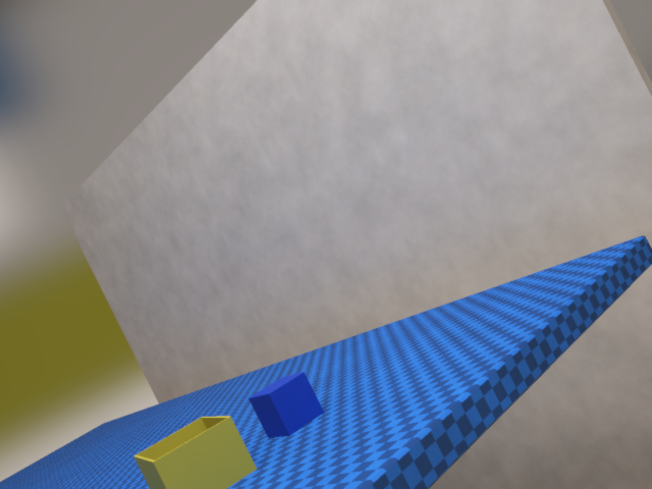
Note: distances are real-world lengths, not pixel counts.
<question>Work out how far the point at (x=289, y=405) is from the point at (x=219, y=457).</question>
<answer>approx. 0.10 meters</answer>
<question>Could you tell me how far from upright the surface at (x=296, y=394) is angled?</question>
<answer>approx. 0°</answer>
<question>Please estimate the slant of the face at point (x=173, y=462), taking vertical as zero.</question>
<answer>approx. 0°</answer>
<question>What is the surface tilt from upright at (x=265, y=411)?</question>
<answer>approx. 0°</answer>
